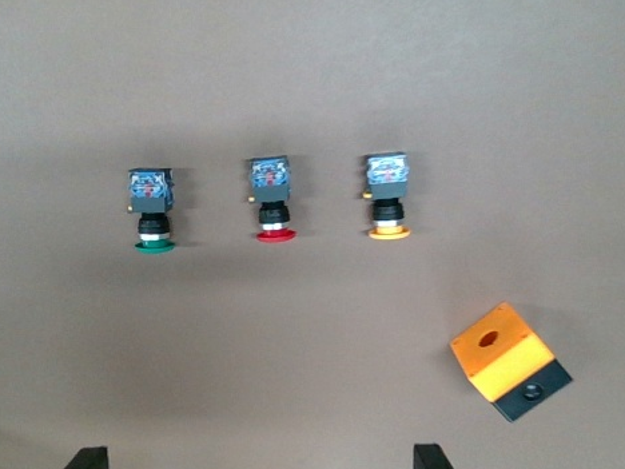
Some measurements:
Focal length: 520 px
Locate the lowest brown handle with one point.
I can't tell, because I don't see any lowest brown handle.

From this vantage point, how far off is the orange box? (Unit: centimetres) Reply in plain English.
Roughly 46.3cm from the viewpoint.

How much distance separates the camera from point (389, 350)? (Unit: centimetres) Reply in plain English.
The camera is 54.1cm from point (389, 350).

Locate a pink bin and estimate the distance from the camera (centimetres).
I can't tell, because I don't see any pink bin.

